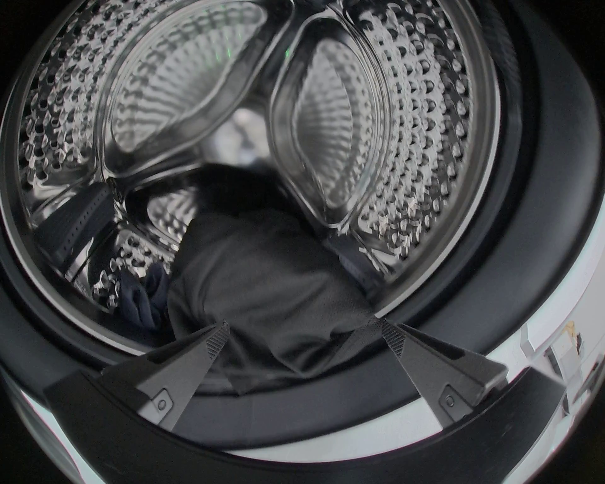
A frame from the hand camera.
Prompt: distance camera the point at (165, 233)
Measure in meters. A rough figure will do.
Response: approximately 0.25 m

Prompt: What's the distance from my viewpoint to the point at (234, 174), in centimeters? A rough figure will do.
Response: approximately 23 cm

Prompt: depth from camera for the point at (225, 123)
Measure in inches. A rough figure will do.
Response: approximately 7 in

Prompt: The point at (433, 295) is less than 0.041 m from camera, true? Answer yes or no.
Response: no

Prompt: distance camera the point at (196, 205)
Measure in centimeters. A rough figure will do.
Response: approximately 24 cm

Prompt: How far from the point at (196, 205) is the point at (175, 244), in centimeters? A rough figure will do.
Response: approximately 10 cm

